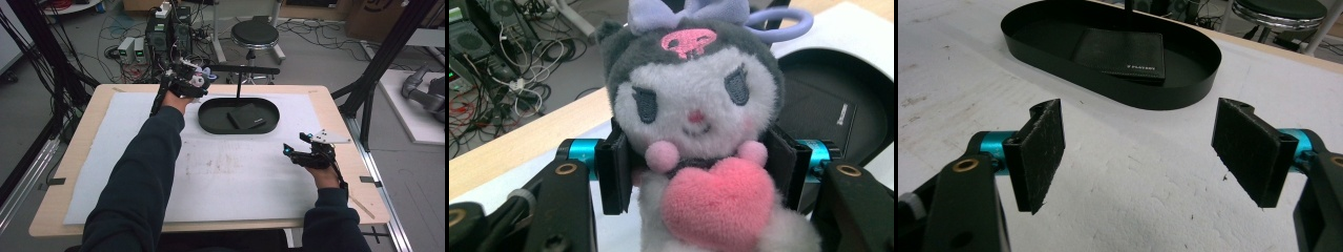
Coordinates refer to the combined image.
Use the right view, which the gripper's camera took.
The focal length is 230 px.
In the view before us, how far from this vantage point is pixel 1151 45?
294 millimetres

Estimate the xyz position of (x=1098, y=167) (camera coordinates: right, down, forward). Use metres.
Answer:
(-0.017, 0.034, 0.186)

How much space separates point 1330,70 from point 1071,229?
1.237ft

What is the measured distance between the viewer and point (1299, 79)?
0.927ft

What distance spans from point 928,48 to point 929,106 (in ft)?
0.443

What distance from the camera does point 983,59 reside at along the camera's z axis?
0.292 m

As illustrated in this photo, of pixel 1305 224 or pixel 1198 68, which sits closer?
pixel 1305 224

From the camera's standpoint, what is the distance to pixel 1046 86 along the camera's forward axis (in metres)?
0.256

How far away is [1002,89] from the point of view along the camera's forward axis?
251 mm

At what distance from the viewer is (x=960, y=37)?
0.332 m

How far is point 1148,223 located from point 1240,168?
87 mm

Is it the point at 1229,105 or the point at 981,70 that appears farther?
the point at 981,70

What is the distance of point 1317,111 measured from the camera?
24.1 centimetres

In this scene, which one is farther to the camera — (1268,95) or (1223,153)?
(1268,95)

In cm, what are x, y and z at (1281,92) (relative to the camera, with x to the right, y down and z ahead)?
(18.7, -3.8, 26.2)

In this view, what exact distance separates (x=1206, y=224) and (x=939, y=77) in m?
0.313

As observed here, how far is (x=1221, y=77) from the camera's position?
28.0 centimetres
